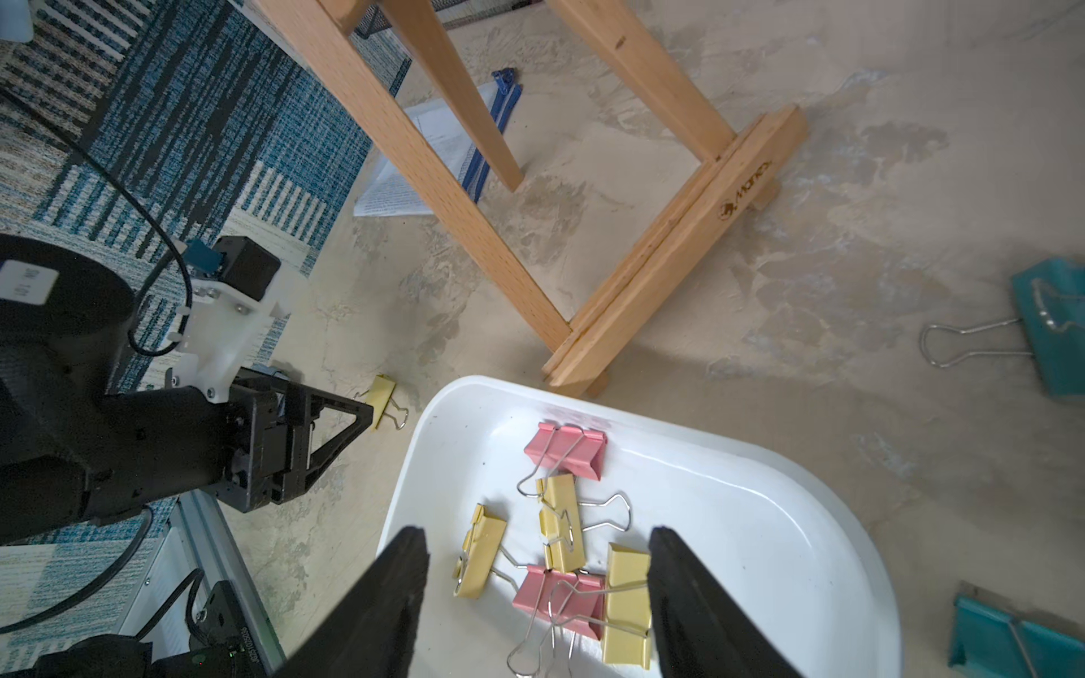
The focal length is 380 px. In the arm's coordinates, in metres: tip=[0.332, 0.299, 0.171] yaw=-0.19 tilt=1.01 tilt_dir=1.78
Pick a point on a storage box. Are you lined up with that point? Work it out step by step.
Storage box: at (763, 529)
Where the gripper would land if it went straight down: (680, 539)
Gap right in the image: about 0.044 m
Gap up in the image: about 0.006 m
Image right, in the arm's axes = (cos(yaw), sin(yaw)) = (cos(-0.19), sin(-0.19)) = (0.982, -0.189)
Image up, in the arm's axes = (-sin(yaw), cos(yaw)) = (0.189, 0.982)
Move = gap right * image right + gap up * image up = 0.044 * (0.982, -0.189) + 0.006 * (0.189, 0.982) = (0.044, -0.002) m
New position = tip + move = (0.332, 0.299) + (0.044, -0.002) = (0.376, 0.297) m
Distance to move = sqrt(0.044^2 + (-0.002)^2) = 0.044 m
Lined up (within 0.02 m)? 0.044 >= 0.02, so no
